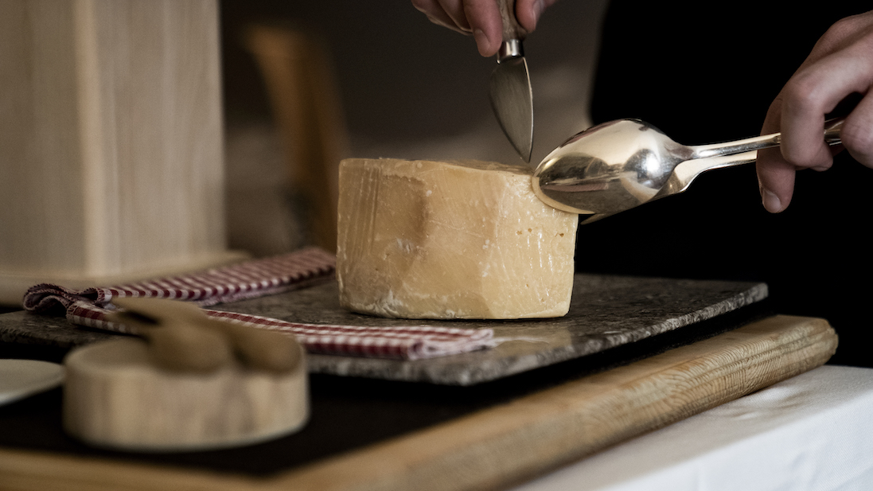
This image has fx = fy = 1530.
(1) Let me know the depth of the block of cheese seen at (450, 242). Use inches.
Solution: Approximately 35.9 inches.
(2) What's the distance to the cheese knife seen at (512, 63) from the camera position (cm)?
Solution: Approximately 98.5 centimeters.
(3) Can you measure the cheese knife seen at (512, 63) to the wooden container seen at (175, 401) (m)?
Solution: Approximately 0.393 meters.
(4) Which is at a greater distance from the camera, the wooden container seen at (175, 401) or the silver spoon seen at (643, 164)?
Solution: The silver spoon.
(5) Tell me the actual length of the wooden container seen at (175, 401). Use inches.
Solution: Approximately 4.2 inches.
